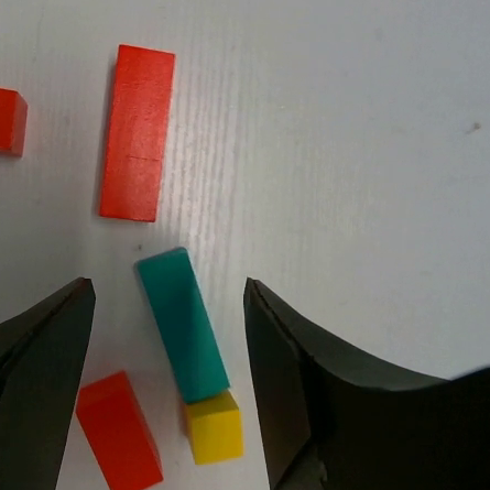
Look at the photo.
Q1. Seen from the wrist camera, is moving the yellow cube at <214, 426> toward the long red bar at <135, 133> a move to the right or to the left?
A1. left

Q2. Taking the yellow cube at <214, 426> as the fixed target, in which direction, right or left, must the short red block at <117, 434> travel within the frame?
A2. right

Q3. Does the yellow cube at <214, 426> measure wider than 1.7 inches? Return a boolean.
A3. false

